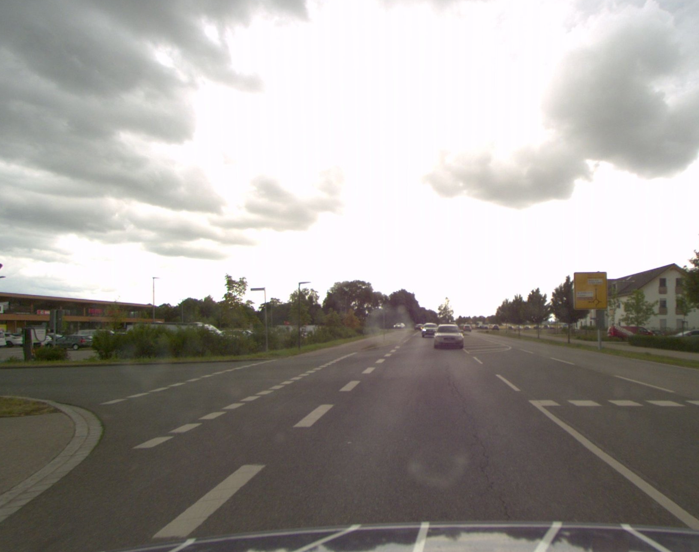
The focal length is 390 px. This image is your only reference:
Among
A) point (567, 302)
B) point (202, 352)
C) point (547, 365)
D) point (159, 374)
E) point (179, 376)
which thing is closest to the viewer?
point (547, 365)

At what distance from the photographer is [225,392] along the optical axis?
10.4m

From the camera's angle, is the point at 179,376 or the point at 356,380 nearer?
the point at 356,380

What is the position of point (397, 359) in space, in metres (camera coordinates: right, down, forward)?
(2.15, 3.63, 16.45)

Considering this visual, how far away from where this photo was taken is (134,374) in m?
15.6

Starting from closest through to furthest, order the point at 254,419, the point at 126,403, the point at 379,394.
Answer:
the point at 254,419
the point at 379,394
the point at 126,403

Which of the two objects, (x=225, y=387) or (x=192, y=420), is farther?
(x=225, y=387)

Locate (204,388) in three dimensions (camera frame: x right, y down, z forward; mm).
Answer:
(-3734, 3091, 11111)

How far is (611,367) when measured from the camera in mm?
12603

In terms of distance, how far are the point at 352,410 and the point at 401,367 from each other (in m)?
6.95

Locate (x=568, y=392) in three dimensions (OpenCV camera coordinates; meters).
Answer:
(5.12, 2.69, 8.08)

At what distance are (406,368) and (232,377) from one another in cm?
564

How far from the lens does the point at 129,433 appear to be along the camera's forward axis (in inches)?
272

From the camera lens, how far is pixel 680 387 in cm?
836

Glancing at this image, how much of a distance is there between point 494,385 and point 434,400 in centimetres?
240

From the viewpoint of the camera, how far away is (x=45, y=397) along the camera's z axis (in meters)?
11.4

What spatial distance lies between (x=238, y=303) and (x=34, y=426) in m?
18.9

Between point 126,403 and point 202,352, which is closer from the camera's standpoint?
point 126,403

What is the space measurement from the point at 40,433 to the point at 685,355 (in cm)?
3131

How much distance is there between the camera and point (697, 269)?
14338 mm

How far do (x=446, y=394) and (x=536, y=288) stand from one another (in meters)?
45.8

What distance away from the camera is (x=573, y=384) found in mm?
9286

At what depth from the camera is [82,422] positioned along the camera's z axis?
809cm
